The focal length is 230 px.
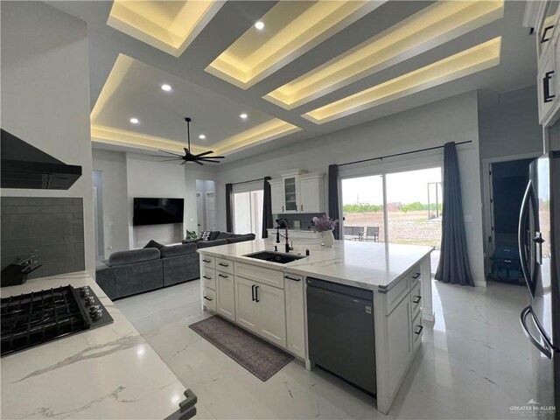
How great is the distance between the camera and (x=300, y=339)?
1.94m

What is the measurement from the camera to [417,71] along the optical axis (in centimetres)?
346

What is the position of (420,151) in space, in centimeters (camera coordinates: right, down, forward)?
(249, -103, 406)

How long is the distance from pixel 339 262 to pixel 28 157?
205 centimetres

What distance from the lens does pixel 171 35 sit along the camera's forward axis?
8.29 feet

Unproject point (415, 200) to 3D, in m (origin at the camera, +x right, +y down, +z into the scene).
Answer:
(2.53, -0.17, 4.30)

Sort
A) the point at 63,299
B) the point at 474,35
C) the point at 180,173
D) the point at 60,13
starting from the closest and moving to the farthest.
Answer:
the point at 63,299 → the point at 60,13 → the point at 474,35 → the point at 180,173

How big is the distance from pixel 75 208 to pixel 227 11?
6.86ft

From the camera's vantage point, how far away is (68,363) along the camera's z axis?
0.74 m

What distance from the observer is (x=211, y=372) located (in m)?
1.96

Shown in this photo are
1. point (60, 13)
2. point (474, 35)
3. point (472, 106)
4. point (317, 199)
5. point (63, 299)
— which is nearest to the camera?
point (63, 299)

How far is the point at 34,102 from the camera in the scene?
1.76 meters

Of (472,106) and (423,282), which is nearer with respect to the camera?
(423,282)

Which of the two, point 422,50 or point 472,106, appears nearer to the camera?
point 422,50

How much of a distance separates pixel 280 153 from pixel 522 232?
17.7 feet

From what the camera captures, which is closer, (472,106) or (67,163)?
(67,163)

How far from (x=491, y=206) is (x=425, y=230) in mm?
1252

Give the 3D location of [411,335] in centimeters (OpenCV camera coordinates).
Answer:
(110, 105, 191)

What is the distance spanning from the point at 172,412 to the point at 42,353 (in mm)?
622

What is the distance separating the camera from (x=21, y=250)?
1642mm

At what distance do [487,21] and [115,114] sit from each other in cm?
566

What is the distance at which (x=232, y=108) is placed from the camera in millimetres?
4348

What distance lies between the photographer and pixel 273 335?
2152mm
